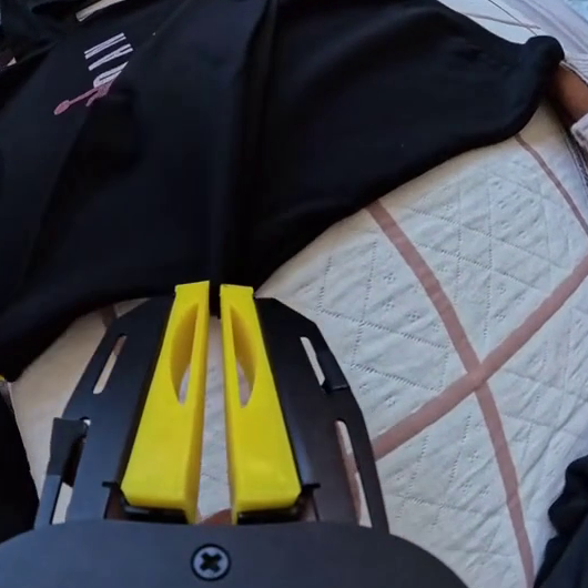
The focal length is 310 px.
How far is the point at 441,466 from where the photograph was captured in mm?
173

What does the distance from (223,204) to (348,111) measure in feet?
0.49

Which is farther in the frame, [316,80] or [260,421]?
[316,80]

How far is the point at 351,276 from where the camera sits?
0.21m

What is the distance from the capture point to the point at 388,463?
0.563ft

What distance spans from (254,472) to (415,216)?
0.703 feet

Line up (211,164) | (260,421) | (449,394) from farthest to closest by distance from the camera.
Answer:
(211,164)
(449,394)
(260,421)

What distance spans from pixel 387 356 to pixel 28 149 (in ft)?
1.38

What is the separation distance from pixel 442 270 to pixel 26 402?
345 mm

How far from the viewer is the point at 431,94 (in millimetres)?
266

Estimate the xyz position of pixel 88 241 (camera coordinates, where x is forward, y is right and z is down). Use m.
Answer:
(0.204, -0.157, -0.045)

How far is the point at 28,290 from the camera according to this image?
199 mm

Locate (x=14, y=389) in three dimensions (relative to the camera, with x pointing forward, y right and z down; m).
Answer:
(0.187, -0.240, 0.080)

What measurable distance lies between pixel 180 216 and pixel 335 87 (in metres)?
0.19

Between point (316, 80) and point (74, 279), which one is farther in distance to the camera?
point (316, 80)

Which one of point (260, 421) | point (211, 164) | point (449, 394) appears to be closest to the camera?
point (260, 421)

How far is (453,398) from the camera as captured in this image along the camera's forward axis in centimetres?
18.7

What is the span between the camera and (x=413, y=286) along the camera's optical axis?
0.21 metres

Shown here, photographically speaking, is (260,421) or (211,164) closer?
(260,421)

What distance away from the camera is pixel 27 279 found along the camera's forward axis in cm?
20.3

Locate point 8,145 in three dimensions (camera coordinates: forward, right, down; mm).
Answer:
(257, -342, -207)

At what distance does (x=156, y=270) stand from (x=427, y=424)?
0.663 ft

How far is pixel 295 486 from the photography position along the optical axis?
0.06 meters
